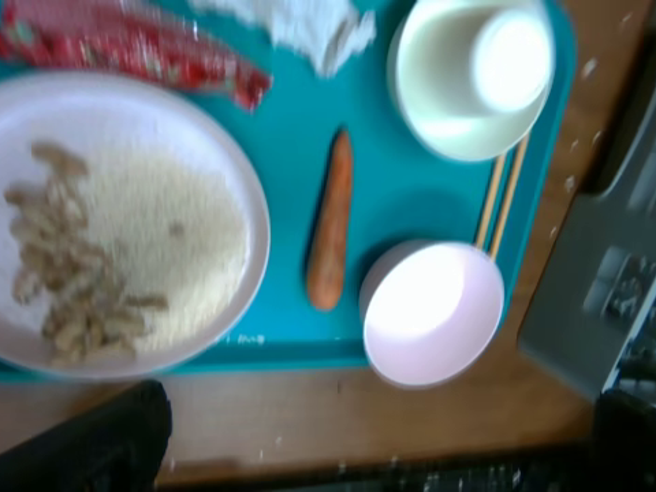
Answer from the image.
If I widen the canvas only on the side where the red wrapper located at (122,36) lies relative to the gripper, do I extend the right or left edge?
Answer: left
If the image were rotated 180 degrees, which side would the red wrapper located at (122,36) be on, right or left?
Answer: right
